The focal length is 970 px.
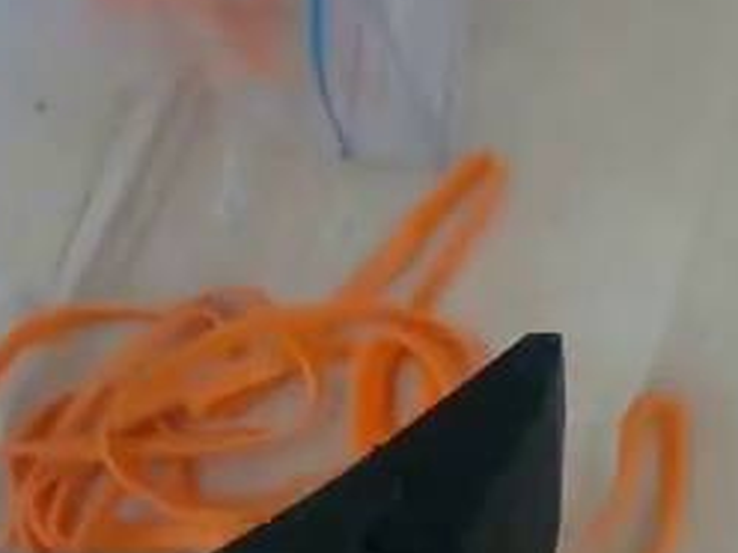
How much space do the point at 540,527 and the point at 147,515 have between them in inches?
5.30

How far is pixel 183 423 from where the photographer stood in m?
0.211

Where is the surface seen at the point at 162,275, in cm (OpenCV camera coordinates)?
(-4.3, -0.1, 22.5)

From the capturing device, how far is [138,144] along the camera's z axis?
234mm

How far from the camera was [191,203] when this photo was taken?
0.745 ft

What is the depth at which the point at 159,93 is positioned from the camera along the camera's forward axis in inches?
9.31

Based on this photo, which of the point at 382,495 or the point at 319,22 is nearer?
the point at 382,495

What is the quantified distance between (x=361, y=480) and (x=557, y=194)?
0.460 ft

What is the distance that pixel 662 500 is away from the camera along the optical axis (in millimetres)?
182

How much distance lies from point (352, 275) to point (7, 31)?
0.109 m

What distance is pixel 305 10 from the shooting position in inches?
9.12

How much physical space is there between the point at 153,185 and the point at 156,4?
46mm

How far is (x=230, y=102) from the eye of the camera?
9.08 inches

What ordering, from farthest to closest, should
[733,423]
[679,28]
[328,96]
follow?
[328,96] → [679,28] → [733,423]

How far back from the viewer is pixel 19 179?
241 millimetres

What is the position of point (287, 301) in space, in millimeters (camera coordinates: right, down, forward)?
(-16, 5, 215)

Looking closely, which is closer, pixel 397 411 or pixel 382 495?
pixel 382 495

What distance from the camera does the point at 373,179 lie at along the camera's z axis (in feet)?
0.709

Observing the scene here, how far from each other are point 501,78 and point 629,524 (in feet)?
0.326

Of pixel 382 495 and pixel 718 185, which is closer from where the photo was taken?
pixel 382 495

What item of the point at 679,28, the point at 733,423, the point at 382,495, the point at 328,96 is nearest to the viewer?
the point at 382,495

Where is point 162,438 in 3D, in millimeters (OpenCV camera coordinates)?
(-40, 32, 210)

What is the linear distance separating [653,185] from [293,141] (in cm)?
8.1
